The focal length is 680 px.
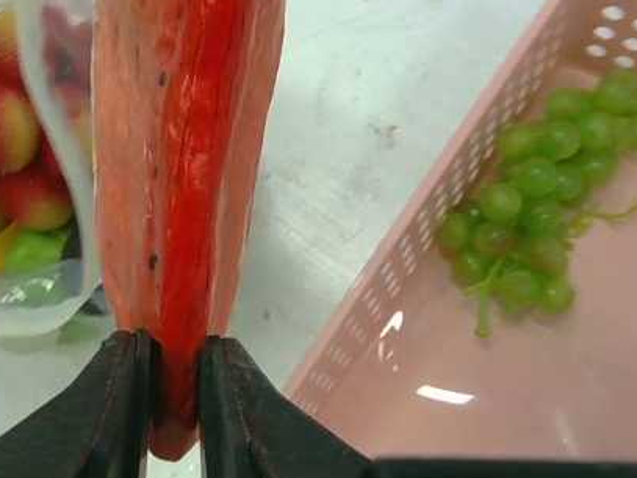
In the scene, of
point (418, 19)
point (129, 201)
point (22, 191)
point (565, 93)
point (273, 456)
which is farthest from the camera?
point (418, 19)

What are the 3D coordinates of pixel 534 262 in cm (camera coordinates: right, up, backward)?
(10.1, -1.2, -35.0)

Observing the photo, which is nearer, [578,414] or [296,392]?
[296,392]

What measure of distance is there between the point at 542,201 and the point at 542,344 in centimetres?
7.4

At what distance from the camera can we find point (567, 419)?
36.2cm

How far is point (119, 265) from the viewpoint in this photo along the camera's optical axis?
5.67 inches

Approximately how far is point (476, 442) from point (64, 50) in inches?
11.05

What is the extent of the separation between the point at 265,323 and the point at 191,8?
0.993ft

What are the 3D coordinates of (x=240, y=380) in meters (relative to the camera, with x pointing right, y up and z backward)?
(-0.013, -0.023, -0.109)

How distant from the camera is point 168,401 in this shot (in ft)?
0.439

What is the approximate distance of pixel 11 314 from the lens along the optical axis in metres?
0.232

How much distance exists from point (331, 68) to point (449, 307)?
6.49 inches

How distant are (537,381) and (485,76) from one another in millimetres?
175

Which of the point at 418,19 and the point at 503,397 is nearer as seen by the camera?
the point at 503,397

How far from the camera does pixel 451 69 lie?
1.392 ft

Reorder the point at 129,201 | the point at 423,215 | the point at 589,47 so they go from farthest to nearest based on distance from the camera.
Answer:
the point at 589,47, the point at 423,215, the point at 129,201

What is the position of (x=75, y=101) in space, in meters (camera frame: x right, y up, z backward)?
(-0.072, 0.042, -0.196)

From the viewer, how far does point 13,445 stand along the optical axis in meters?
0.077

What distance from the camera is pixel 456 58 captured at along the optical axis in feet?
1.397

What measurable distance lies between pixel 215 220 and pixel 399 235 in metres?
0.199

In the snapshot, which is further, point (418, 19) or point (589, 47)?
point (418, 19)

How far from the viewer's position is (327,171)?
0.418m

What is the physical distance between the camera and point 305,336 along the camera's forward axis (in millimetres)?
393
